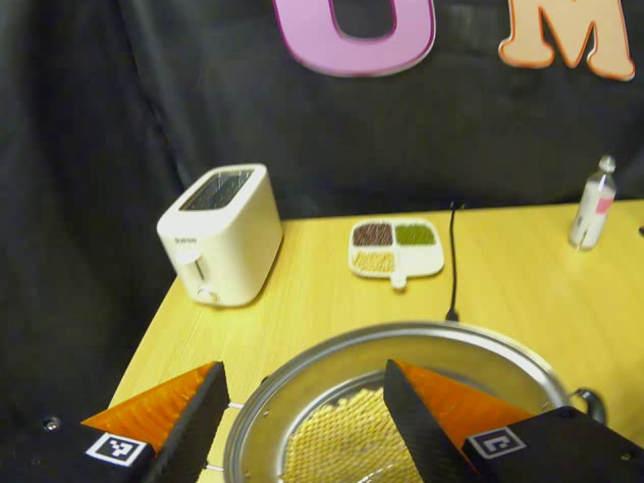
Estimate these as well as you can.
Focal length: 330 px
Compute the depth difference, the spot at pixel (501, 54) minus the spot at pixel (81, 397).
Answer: 5.6 cm.
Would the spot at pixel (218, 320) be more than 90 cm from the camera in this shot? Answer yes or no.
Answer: No.
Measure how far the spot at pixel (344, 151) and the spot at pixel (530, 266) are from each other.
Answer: 40.5 cm.
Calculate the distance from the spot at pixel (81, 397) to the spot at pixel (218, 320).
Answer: 27.0 cm.
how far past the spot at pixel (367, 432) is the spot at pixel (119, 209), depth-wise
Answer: 22.0 cm.
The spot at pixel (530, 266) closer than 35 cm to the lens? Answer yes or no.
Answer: No.
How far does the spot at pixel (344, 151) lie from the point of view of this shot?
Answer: 57.0 cm.
